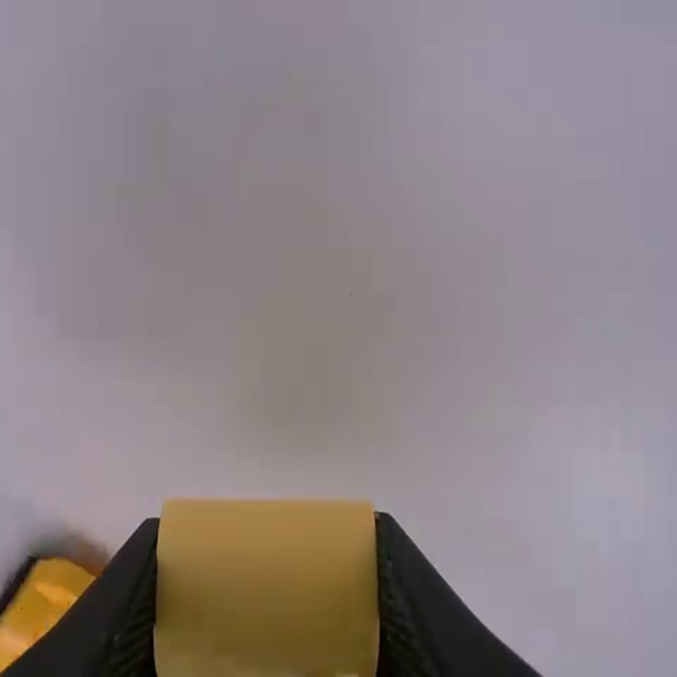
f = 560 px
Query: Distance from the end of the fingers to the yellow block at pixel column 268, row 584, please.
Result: 0.018 m.
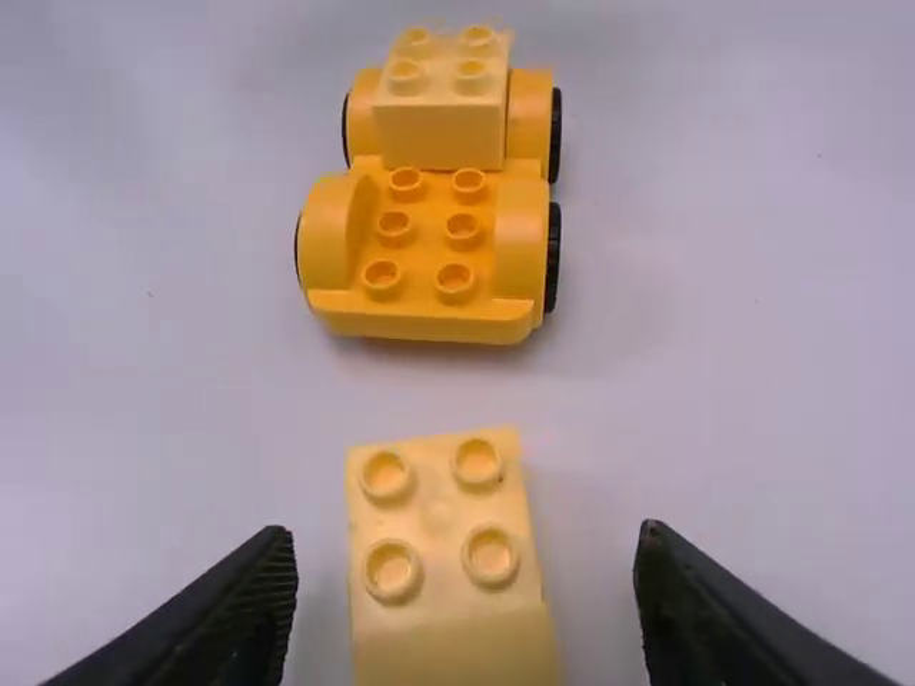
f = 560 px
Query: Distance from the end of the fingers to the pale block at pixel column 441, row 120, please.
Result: 0.100 m.
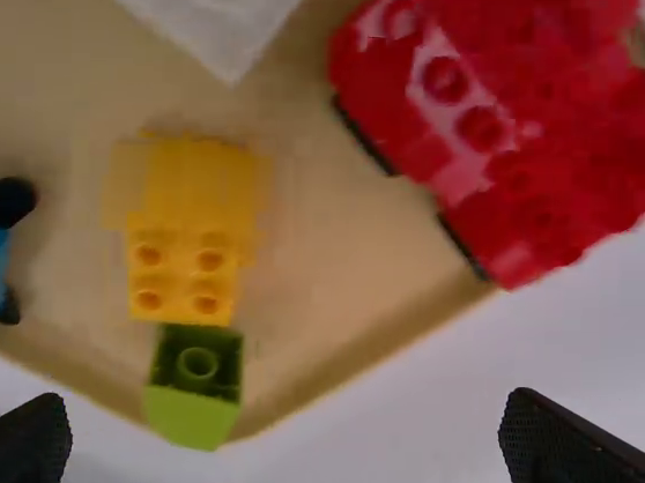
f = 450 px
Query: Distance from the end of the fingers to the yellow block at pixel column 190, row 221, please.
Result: 0.058 m.
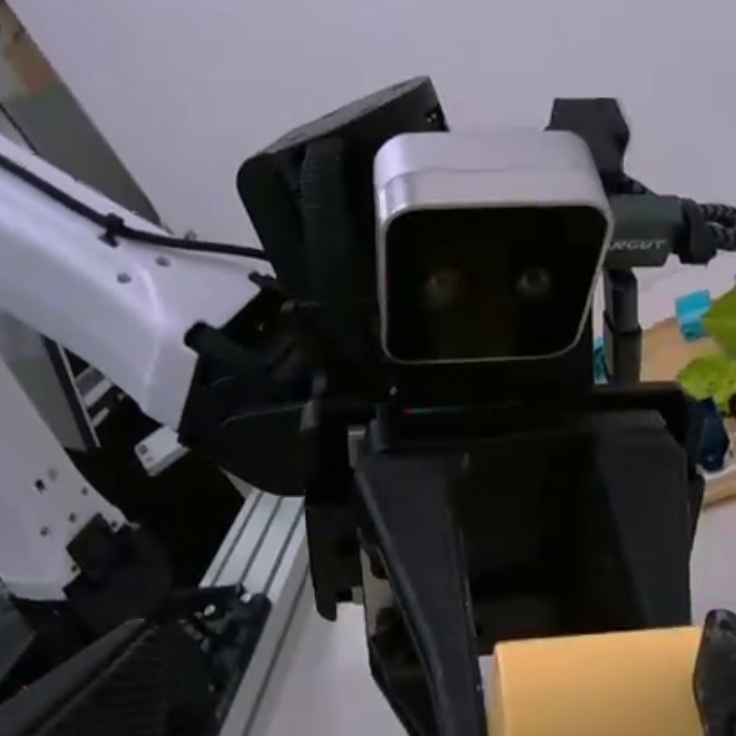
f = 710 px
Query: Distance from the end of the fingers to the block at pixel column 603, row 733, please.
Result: 0.026 m.
